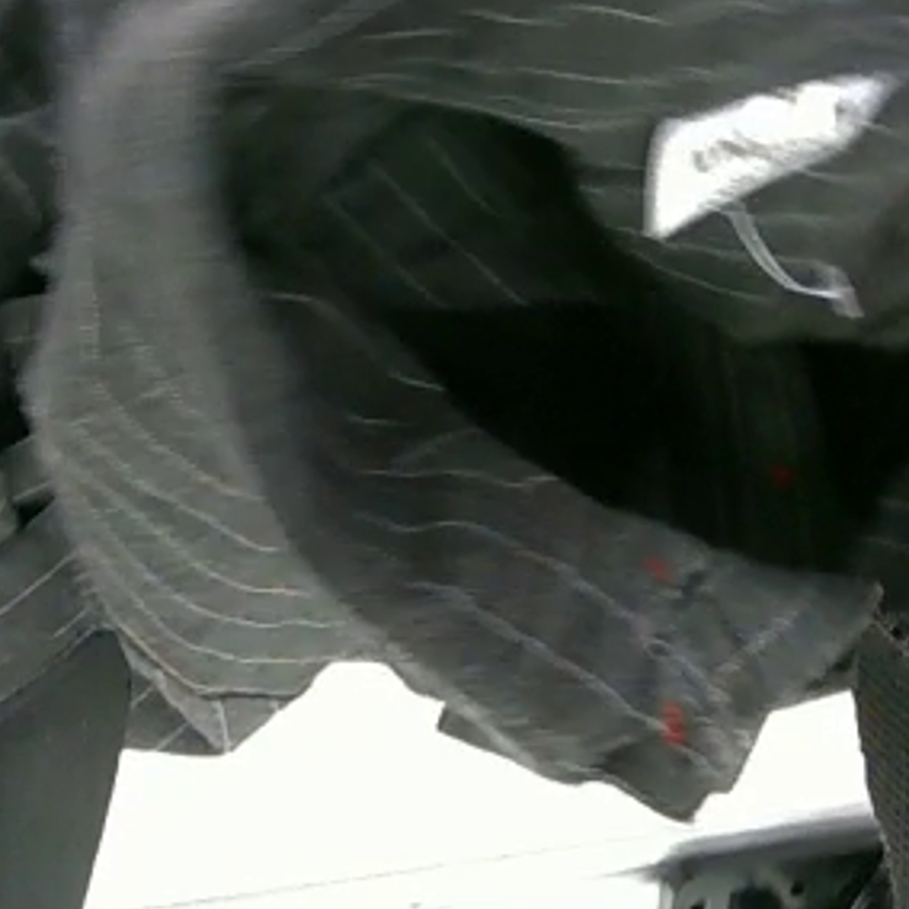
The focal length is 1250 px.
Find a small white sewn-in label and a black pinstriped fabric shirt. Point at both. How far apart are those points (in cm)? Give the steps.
Small white sewn-in label: at (718, 158), depth ~ 16.7 cm
Black pinstriped fabric shirt: at (520, 337), depth ~ 33.5 cm
Gap in the image plane ~ 2.0 cm
Depth gap = 33.5 - 16.7 = 16.8 cm
Straight-line distance = sqrt(gap in the image plane**2 + depth gap**2) = sqrt(2.0**2 + 16.8**2) = 16.9 cm
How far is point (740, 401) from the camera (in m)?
0.35
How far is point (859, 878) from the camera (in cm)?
45.6
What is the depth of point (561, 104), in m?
0.15
